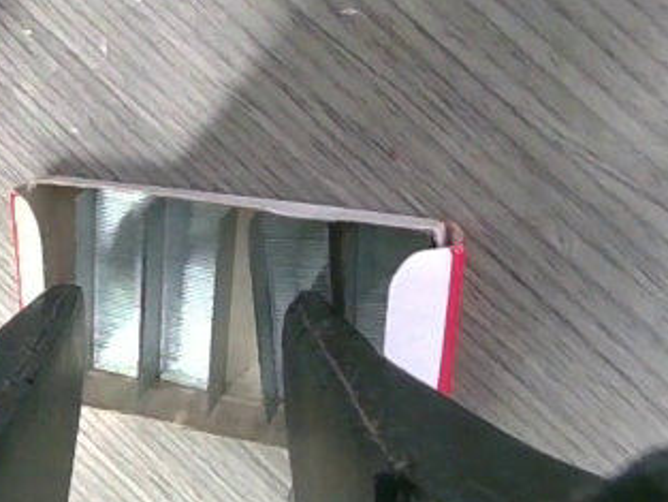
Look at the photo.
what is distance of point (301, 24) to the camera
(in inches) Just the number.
5.3
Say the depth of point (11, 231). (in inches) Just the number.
6.1
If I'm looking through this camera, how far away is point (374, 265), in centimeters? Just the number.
14.4
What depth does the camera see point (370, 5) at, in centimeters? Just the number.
13.1
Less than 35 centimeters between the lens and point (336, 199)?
yes
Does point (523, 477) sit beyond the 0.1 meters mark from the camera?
no
